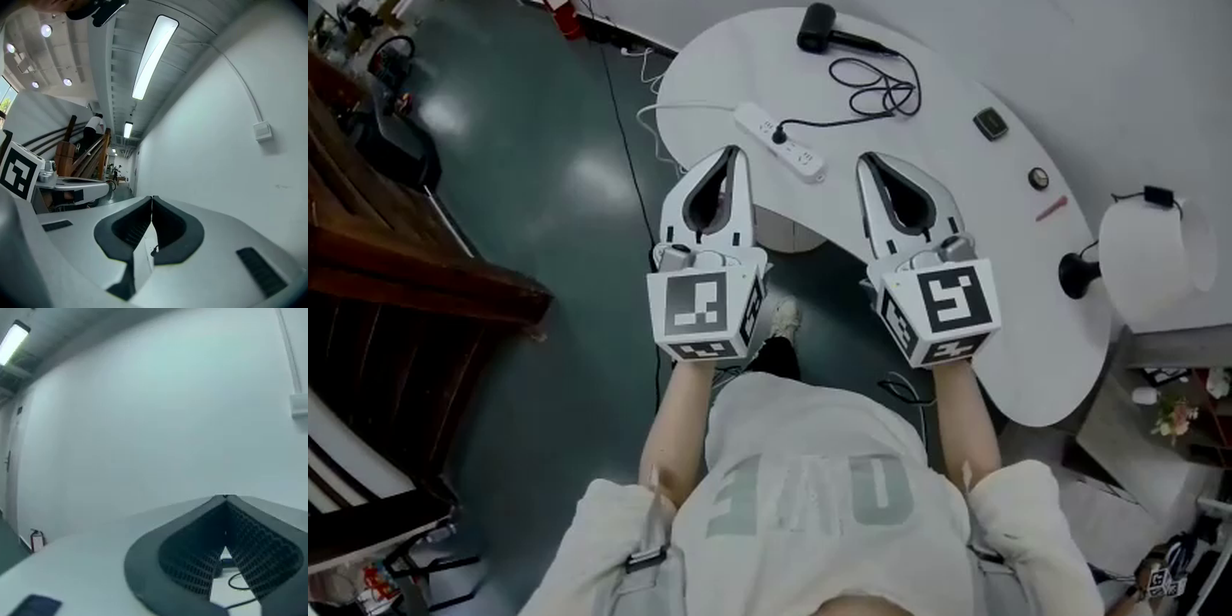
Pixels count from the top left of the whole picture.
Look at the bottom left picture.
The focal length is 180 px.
depth from camera for the spot at pixel (66,476)
About 149.6 cm.

I'd like to know the distance between the spot at pixel (271,462) and the spot at pixel (295,476).
Roughly 11.0 cm in a straight line.

depth from camera for the spot at pixel (259,531)
It's roughly 7.7 cm from the lens.

How far is the spot at pixel (271,462) from where the picture was taken?
58.8 cm from the camera.

Distance of the spot at pixel (295,476) from the lens?
It's about 52.8 cm away.

